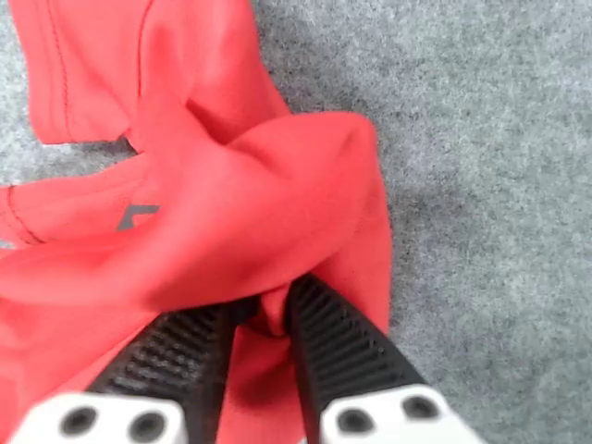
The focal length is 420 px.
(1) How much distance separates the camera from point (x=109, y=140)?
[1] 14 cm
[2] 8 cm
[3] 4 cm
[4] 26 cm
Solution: [1] 14 cm
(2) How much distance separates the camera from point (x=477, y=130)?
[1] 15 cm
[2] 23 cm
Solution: [1] 15 cm
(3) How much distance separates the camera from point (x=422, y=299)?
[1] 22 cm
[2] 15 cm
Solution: [2] 15 cm
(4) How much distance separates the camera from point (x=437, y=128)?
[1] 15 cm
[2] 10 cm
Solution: [1] 15 cm
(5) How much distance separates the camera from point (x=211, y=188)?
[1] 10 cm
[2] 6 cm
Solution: [1] 10 cm
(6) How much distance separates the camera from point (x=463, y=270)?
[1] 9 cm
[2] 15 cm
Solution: [2] 15 cm
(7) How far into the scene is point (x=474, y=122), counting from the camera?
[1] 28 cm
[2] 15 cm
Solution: [2] 15 cm
